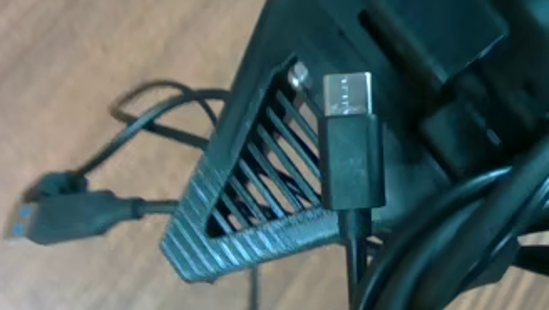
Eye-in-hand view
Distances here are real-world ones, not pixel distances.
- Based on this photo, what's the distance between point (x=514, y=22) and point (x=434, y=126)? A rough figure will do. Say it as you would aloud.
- twenty-five millimetres
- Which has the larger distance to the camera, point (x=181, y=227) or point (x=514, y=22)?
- point (x=181, y=227)
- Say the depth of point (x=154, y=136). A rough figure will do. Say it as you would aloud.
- three hundred twenty millimetres
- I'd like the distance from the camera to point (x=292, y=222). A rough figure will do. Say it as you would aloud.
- one hundred thirty-seven millimetres
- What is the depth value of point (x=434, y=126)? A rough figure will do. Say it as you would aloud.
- one hundred millimetres
